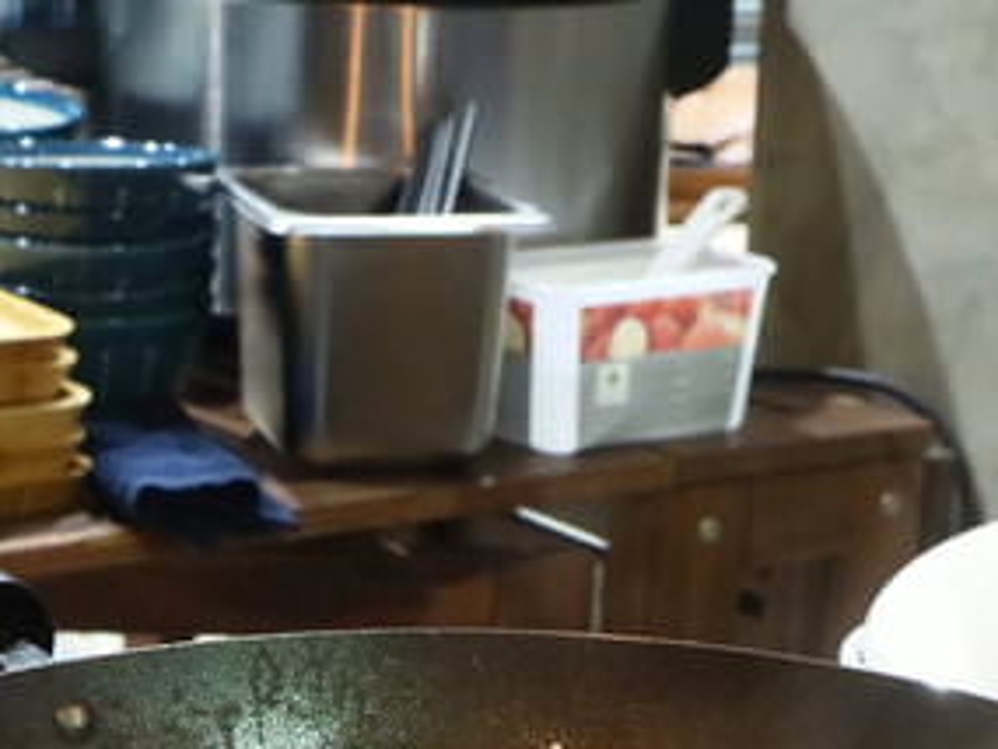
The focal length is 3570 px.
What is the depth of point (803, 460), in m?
2.020
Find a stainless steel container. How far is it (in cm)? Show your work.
Location: (369, 313)
Edge pixels: (292, 169), (442, 456)
Apparent span = √((442 − 292)² + (456 − 169)²) = 324 px
Real span ≈ 17.0 cm
Distance from the camera = focal length × real span / apparent span = 3570 × 17.0 / 324 = 187.3 cm
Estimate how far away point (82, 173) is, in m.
1.887
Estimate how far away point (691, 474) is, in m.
1.995
